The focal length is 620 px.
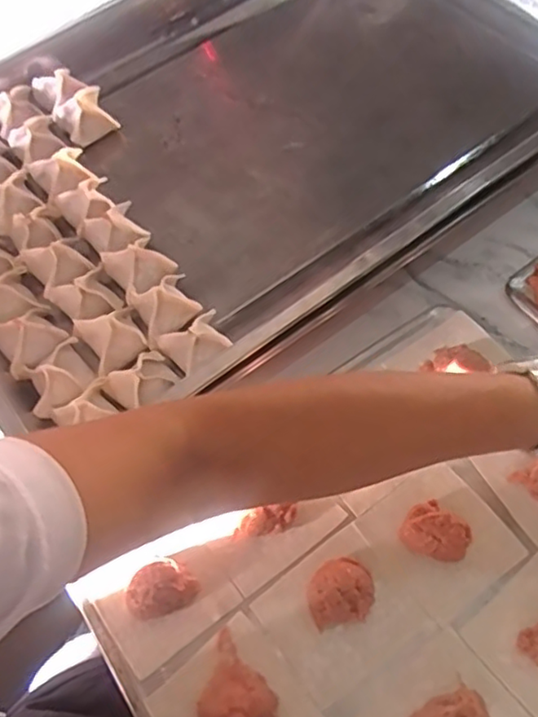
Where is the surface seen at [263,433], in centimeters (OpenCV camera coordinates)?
(-0.2, 3.4, 27.4)

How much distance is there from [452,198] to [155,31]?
0.365 m

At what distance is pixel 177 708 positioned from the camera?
1.170 ft

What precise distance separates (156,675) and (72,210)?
356 mm

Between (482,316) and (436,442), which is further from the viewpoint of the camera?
(482,316)

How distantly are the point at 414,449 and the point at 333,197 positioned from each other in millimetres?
282

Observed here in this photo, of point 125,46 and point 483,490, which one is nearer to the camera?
point 483,490

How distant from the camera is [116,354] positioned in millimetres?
444

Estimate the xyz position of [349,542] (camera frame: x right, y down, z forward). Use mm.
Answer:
(52, 120, 396)

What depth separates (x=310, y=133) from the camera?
561mm

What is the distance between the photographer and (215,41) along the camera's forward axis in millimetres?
636

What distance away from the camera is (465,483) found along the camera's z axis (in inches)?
15.91

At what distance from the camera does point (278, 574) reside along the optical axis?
1.279 feet

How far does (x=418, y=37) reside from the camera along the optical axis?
1.947 feet

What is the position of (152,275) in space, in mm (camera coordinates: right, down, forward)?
(-88, -61, 488)

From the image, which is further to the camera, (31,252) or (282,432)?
(31,252)

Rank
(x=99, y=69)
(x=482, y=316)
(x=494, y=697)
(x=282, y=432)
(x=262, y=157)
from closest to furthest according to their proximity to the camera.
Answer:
(x=282, y=432), (x=494, y=697), (x=482, y=316), (x=262, y=157), (x=99, y=69)

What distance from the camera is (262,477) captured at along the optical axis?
0.932ft

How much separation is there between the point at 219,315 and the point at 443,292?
6.93 inches

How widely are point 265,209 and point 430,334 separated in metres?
0.173

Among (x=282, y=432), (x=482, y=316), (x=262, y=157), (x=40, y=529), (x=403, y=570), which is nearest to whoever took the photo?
(x=40, y=529)

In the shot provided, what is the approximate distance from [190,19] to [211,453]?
20.48 inches

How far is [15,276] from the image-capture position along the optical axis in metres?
0.498
